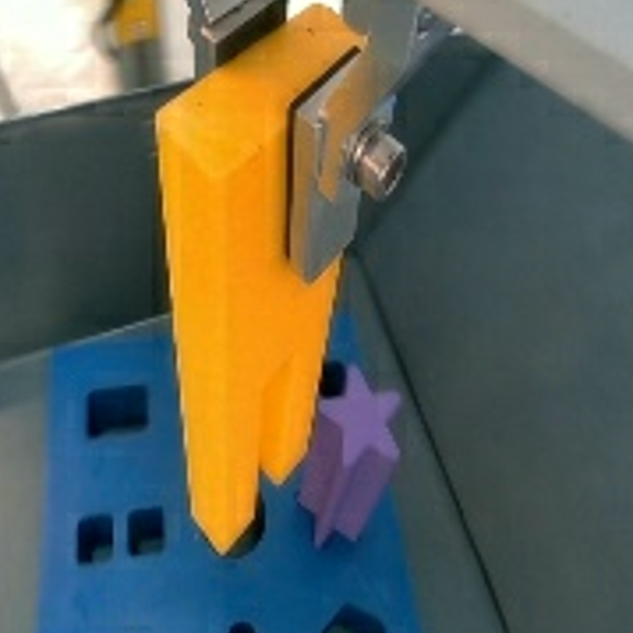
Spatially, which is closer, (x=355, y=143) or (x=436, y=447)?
(x=355, y=143)

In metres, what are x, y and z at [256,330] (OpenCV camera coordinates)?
(-0.018, 0.003, 0.159)

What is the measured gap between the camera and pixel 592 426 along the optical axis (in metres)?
0.383

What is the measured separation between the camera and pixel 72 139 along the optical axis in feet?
1.206

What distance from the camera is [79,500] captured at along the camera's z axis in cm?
34.3

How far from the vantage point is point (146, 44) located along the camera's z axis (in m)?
0.409

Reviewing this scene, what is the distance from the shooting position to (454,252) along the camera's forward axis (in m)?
0.462

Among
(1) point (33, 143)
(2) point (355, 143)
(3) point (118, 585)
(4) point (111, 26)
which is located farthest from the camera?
(4) point (111, 26)

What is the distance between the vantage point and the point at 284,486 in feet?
1.213

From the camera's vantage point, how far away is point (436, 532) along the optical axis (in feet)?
1.393

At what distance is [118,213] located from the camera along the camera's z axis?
409 mm

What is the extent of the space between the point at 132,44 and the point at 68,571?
0.286 meters

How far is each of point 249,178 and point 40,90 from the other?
404 millimetres

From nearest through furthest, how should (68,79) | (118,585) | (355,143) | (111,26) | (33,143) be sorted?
(355,143) < (118,585) < (33,143) < (111,26) < (68,79)

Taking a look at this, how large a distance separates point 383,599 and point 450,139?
284mm

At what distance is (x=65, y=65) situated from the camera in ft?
1.428

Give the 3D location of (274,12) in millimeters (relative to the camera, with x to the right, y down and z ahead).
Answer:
(-10, -55, 133)

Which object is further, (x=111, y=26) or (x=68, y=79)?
(x=68, y=79)

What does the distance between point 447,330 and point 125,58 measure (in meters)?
0.300

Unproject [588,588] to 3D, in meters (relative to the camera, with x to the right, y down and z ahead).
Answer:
(0.172, 0.130, 0.370)

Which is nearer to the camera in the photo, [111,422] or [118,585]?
[118,585]

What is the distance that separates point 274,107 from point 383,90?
0.025 m

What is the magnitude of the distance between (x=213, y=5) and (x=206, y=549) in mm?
278
